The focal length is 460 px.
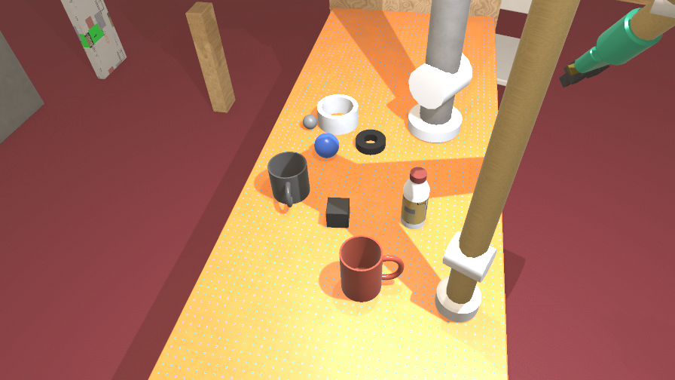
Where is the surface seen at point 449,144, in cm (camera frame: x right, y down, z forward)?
(26.0, -10.6, 106.3)

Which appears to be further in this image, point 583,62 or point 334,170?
point 334,170

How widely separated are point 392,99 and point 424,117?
0.529 feet

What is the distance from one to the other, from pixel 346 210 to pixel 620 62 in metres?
0.498

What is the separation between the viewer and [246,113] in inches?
108.96

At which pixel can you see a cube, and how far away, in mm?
(337, 212), 874 mm

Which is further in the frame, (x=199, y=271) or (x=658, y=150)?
(x=658, y=150)

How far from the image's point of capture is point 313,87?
1.247m

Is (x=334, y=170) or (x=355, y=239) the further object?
(x=334, y=170)

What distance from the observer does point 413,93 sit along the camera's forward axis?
3.354 feet

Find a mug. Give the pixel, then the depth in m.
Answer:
[288, 185], 0.897 m

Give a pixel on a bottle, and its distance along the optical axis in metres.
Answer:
(415, 199), 0.832 metres

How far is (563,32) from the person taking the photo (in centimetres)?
44.8

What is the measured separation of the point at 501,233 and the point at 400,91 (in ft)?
1.660

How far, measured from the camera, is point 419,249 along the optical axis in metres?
0.860

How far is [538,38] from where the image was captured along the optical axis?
1.490ft

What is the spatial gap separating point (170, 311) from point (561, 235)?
5.619ft

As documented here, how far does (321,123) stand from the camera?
1.104 m

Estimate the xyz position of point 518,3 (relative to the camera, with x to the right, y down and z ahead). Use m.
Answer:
(0.882, -0.907, 2.226)

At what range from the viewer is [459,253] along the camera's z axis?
2.167 ft
